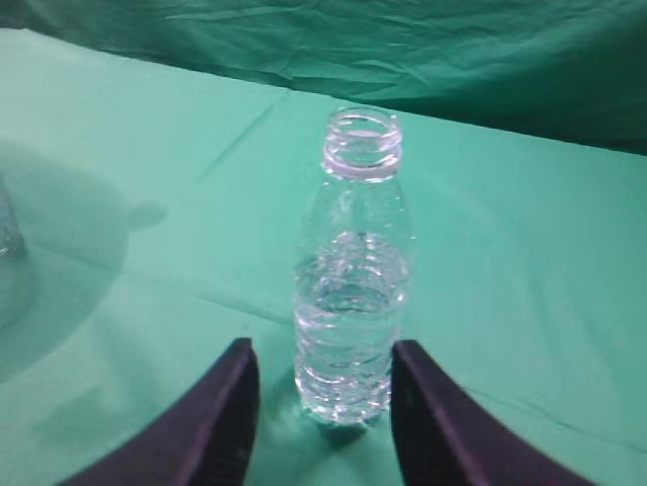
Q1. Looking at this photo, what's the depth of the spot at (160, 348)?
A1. I'd estimate 32.0 centimeters.

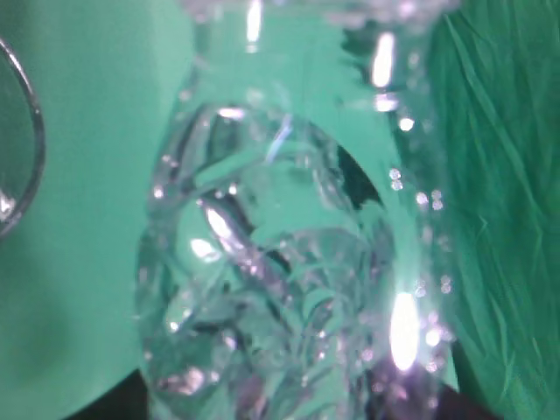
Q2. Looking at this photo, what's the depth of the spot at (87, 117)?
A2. I'd estimate 21.5 centimeters.

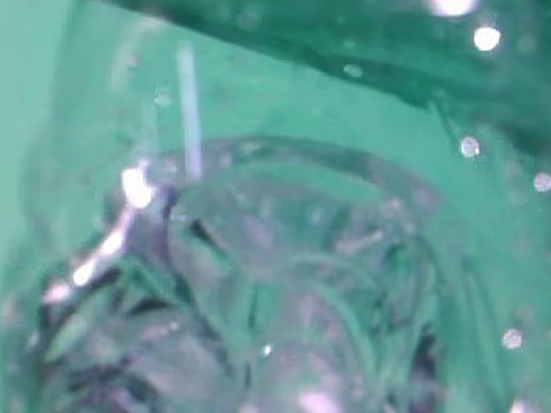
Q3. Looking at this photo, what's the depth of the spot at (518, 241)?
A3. I'd estimate 39.1 centimeters.

